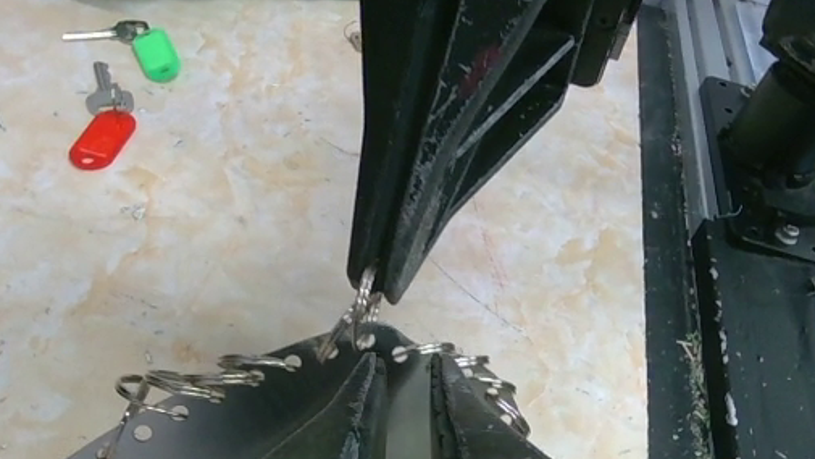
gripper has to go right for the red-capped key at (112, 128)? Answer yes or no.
no
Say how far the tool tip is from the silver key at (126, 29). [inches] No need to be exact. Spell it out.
fourteen inches
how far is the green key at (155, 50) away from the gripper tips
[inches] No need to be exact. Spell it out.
thirteen inches
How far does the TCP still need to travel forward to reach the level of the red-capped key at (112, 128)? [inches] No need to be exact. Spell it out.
eight inches
